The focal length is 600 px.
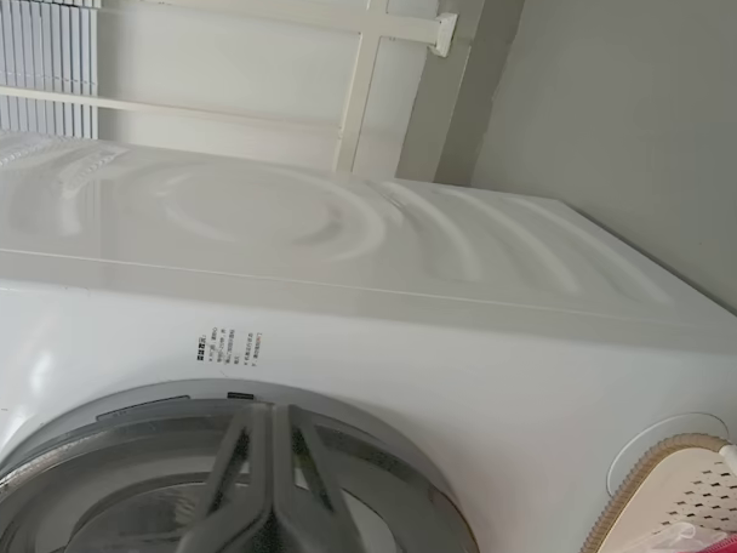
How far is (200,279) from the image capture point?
17.69 inches

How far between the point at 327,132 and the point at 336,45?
0.584 ft

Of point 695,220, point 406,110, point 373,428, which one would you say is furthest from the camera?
point 406,110

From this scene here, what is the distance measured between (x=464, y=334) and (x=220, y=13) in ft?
3.578

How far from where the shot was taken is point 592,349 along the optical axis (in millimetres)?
497

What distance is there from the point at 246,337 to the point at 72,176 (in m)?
0.355

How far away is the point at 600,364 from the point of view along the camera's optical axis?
0.505 meters

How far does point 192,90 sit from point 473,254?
95.1 centimetres

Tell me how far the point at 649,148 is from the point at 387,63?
738 mm

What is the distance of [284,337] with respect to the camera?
17.33 inches

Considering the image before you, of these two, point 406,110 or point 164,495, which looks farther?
point 406,110

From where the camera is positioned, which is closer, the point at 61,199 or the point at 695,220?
the point at 61,199

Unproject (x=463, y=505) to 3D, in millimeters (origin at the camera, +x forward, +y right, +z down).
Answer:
(538, 86, 207)

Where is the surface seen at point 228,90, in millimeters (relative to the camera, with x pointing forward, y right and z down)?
(1369, -317, -413)

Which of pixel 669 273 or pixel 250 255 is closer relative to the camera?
pixel 250 255

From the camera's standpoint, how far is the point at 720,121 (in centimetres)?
71.6

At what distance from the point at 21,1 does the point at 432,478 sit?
1.270m

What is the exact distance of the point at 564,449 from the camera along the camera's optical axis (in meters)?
0.533

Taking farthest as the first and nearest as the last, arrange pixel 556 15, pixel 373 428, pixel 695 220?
1. pixel 556 15
2. pixel 695 220
3. pixel 373 428

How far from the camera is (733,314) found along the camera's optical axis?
0.643m

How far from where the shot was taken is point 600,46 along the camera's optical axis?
0.958 metres

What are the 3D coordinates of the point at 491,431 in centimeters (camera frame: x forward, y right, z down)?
(51.0, 10.1, 13.0)

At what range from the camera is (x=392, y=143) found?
1486mm
